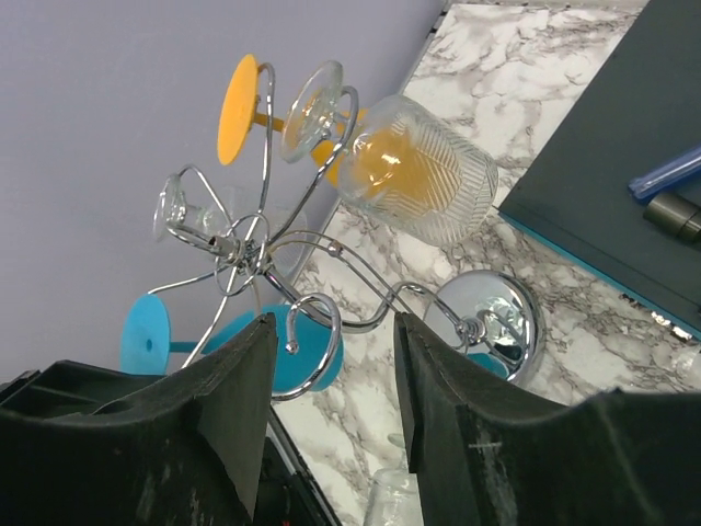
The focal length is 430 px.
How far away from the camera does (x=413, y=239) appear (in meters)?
0.599

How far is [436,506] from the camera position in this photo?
8.5 cm

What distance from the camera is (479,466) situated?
55 mm

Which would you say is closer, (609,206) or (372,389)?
(609,206)

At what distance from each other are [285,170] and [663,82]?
0.510 m

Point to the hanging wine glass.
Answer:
[416,176]

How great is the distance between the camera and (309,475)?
62.0cm

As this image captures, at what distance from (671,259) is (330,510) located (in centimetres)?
50.1

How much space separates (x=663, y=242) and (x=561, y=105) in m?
0.221

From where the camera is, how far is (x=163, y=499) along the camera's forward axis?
0.064 meters

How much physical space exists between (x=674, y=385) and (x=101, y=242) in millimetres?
691

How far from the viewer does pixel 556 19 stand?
53.1 centimetres

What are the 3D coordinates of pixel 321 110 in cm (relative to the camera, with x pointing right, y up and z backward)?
(-1.7, 8.1, -22.3)

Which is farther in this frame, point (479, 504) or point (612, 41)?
point (612, 41)

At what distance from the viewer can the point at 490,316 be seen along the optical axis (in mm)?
469

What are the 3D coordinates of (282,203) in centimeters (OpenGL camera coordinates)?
(-12.2, 10.7, -73.2)

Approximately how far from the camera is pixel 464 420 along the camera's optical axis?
0.062 meters
